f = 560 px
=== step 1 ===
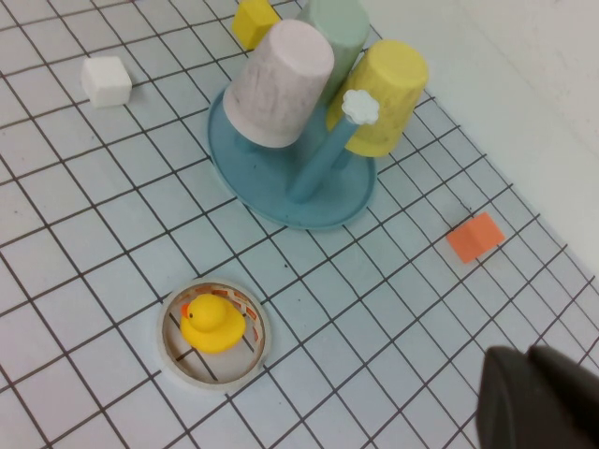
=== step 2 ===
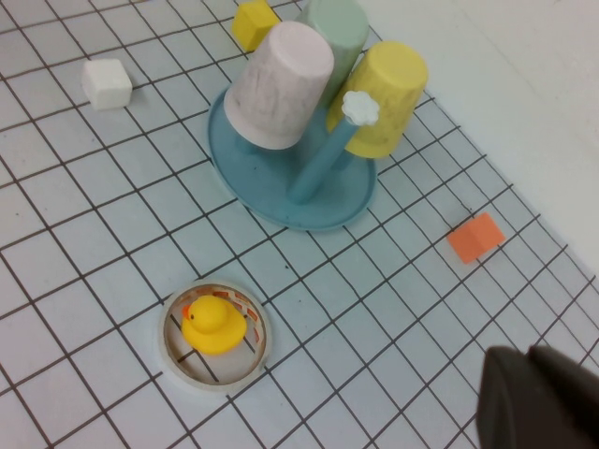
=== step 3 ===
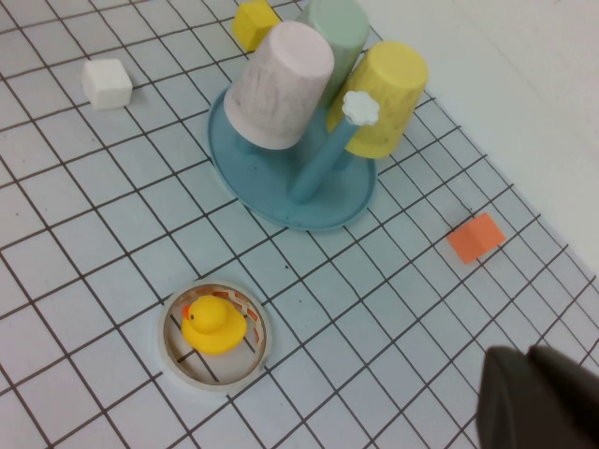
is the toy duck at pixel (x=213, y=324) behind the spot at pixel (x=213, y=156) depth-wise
No.
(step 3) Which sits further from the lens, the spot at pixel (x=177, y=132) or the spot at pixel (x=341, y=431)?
The spot at pixel (x=177, y=132).
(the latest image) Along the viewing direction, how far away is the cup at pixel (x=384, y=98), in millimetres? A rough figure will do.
About 487 mm.
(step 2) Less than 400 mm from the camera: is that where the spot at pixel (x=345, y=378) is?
No.
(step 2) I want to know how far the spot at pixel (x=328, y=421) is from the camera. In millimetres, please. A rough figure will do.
About 470 mm.
